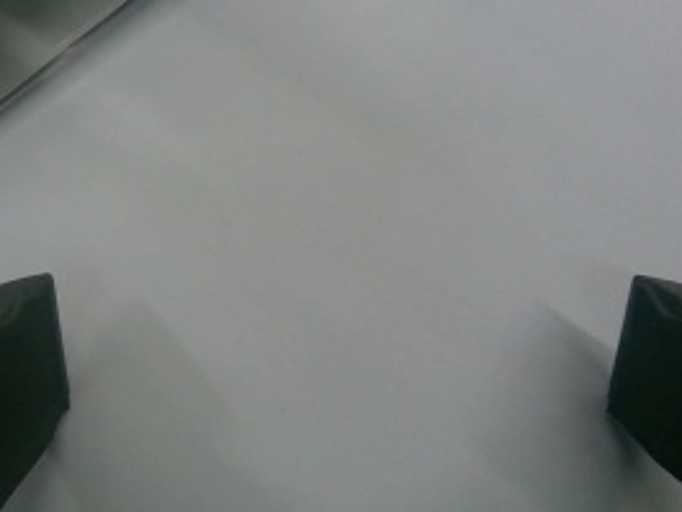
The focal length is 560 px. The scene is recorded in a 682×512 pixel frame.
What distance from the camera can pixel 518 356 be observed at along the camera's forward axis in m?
0.103

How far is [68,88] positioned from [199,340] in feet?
0.226

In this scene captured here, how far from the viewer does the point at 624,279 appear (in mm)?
112

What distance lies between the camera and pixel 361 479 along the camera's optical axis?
91 millimetres

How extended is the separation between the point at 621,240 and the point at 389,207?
0.046 metres

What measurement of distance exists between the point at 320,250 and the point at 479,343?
0.111ft

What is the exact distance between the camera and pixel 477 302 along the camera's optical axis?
10.7 centimetres

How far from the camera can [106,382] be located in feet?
0.306

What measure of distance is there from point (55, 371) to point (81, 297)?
2.2 centimetres

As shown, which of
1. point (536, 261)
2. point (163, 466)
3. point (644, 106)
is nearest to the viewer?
point (163, 466)

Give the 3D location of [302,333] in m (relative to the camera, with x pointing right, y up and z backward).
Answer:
(-0.007, -0.014, -0.101)

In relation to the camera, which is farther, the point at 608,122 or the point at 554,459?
the point at 608,122

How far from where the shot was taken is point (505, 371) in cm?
10.1

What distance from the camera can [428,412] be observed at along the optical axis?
0.317 ft

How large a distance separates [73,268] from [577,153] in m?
0.107

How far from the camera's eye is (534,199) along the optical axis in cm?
11.9

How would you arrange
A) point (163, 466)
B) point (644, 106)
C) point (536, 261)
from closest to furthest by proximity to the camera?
point (163, 466), point (536, 261), point (644, 106)

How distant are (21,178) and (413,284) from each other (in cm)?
8.2

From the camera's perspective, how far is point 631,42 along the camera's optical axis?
142 mm

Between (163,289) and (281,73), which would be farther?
(281,73)

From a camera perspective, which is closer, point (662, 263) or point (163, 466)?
point (163, 466)

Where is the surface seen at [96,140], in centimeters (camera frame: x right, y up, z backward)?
(-5.3, 2.5, -11.6)

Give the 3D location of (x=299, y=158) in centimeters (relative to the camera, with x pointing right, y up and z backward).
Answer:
(-0.9, 2.1, -11.8)
